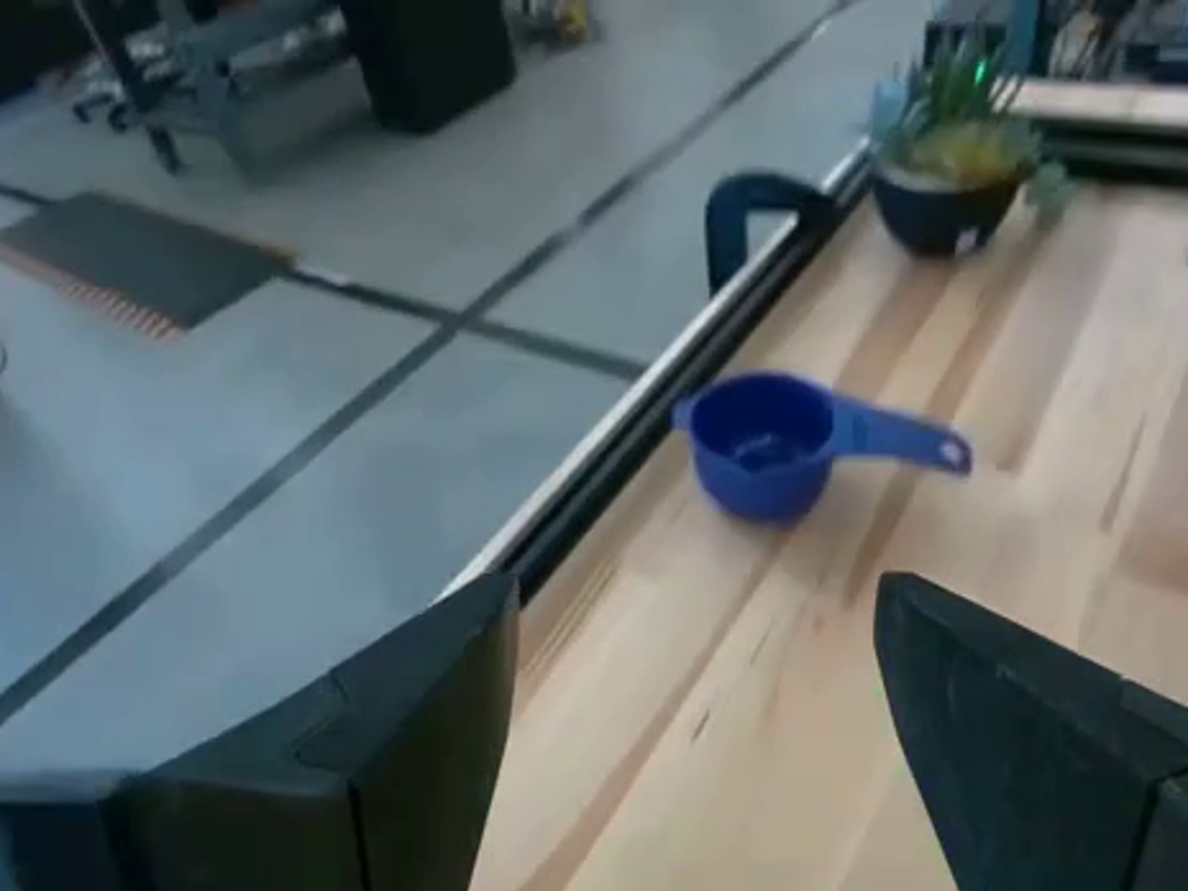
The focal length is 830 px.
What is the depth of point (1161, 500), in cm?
40.1
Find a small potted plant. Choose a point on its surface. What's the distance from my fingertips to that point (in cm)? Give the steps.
Where the fingertips would meet: pixel (710, 613), depth: about 11.0 cm
Small potted plant: pixel (953, 149), depth: about 53.4 cm
Forward = object depth - fingertip depth = 53.4 - 11.0 = 42.4 cm
Right of the fingertips: about 19.8 cm
Down from the fingertips: about -22.5 cm
Straight-line distance = sqrt(forward^2 + right^2 + down^2) = sqrt(42.4^2 + 19.8^2 + (-22.5)^2) = 51.9 cm
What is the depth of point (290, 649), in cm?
153.6
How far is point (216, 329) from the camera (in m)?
2.501
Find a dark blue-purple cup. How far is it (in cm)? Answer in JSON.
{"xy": [771, 426], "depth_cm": 45.3}
